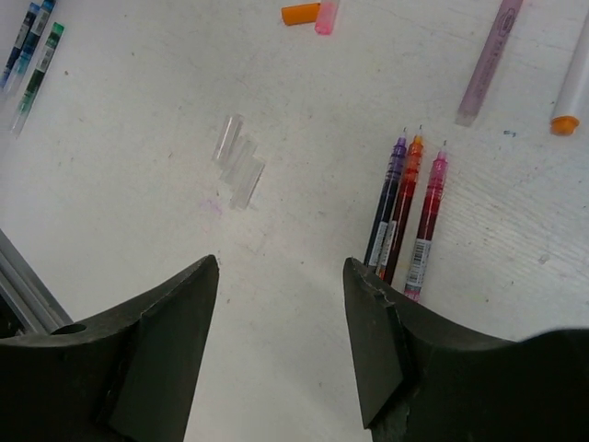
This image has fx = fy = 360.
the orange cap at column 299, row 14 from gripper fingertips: 223 millimeters
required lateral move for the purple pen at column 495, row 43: Right
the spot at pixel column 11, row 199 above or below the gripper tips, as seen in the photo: Above
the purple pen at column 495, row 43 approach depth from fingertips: 142 millimeters
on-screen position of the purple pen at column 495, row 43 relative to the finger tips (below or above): Above
